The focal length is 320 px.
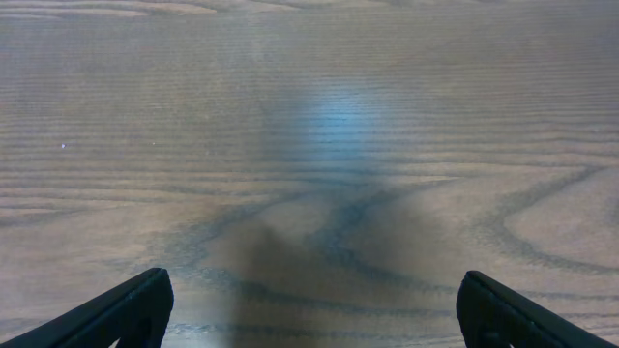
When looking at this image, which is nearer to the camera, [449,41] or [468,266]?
[468,266]

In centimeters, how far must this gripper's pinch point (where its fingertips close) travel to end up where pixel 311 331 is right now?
10.1

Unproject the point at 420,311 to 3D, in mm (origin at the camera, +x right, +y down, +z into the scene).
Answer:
(64, 82, 185)

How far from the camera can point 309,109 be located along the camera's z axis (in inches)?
9.45

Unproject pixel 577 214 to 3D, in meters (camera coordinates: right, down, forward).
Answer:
(0.183, 0.027, 0.213)

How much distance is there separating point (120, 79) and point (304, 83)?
0.476ft

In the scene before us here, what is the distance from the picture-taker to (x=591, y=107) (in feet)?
0.825

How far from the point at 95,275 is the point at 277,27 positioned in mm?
231

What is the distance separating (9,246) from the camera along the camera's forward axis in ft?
0.631

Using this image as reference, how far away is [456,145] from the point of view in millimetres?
232

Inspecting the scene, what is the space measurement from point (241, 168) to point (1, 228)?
153 millimetres

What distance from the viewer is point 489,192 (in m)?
0.218

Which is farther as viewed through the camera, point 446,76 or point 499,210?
point 446,76

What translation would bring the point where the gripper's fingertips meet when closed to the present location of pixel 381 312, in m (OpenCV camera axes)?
(0.042, 0.048, 0.089)

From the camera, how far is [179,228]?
200mm

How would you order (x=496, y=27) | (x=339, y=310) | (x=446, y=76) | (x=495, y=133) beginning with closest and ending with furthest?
(x=339, y=310) → (x=495, y=133) → (x=446, y=76) → (x=496, y=27)

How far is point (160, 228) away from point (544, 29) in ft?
1.195

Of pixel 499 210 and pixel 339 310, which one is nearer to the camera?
pixel 339 310

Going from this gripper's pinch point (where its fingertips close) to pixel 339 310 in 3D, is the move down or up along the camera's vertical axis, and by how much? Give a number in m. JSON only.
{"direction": "down", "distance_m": 0.047}

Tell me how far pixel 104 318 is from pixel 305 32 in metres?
0.261

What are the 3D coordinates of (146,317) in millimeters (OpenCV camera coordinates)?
(-44, 38, 82)

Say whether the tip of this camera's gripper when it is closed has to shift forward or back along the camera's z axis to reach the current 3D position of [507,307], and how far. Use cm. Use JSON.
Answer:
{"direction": "back", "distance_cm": 2.3}

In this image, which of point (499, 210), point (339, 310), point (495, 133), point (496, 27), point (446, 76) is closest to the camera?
point (339, 310)

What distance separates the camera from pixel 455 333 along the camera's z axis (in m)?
0.181

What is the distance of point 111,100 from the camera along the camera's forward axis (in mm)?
237

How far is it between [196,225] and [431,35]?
0.251m

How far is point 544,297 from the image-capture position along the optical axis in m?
0.190
